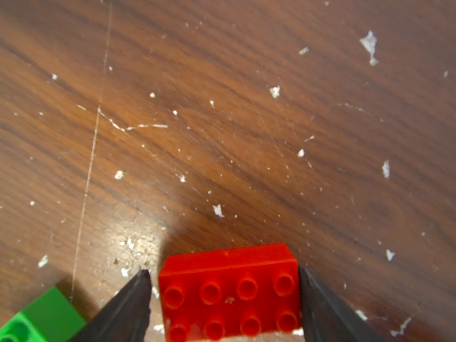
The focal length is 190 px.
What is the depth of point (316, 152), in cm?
10.1
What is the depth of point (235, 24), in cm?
9.9
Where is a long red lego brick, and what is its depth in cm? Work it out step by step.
Location: (229, 292)
Edge pixels: (161, 302), (298, 286)
Span in the image = sqrt((298 - 161)^2 + (302 - 286)^2) = 138 px
Actual span: about 5.6 cm
Depth = focal length * actual span / span in the image = 190 * 5.6 / 138 = 7.7 cm
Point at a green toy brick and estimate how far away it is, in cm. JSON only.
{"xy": [48, 321], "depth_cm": 9.2}
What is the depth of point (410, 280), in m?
0.104
